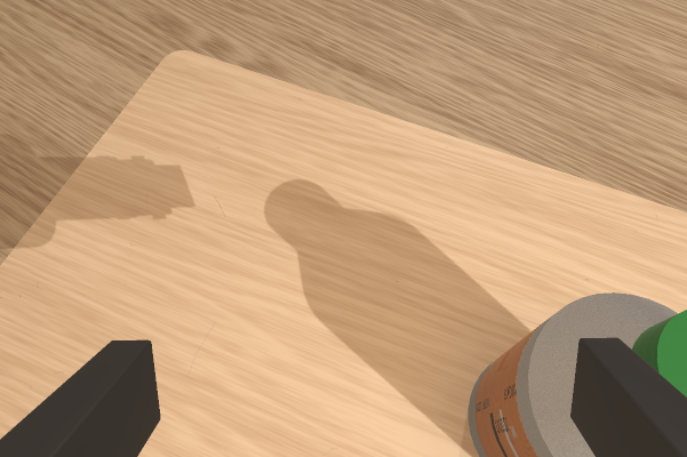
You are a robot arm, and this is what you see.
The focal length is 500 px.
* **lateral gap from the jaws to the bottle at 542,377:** 5.1 centimeters to the right
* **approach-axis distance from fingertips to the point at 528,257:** 16.8 centimeters
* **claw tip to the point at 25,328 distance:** 22.6 centimeters
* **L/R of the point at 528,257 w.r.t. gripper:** right
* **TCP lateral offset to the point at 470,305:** 5.3 centimeters to the right
